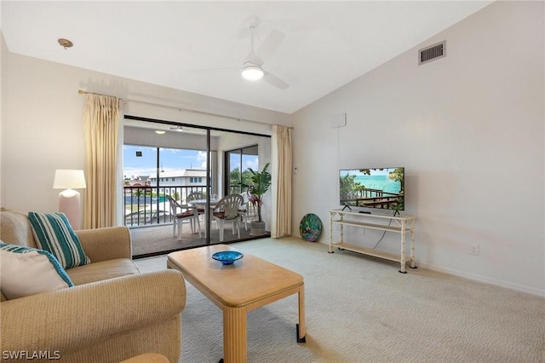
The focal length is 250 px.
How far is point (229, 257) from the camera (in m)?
2.111
